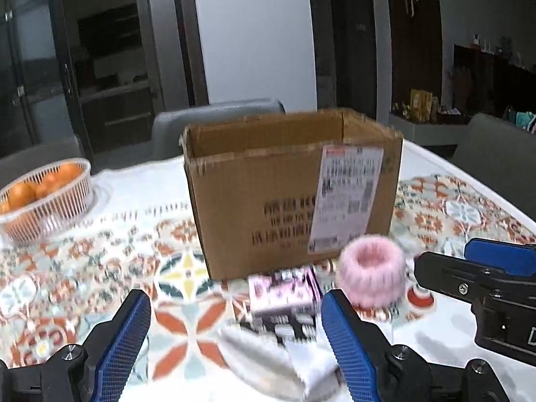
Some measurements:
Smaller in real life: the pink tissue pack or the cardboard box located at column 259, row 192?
the pink tissue pack

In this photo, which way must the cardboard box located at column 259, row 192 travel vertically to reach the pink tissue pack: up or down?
down

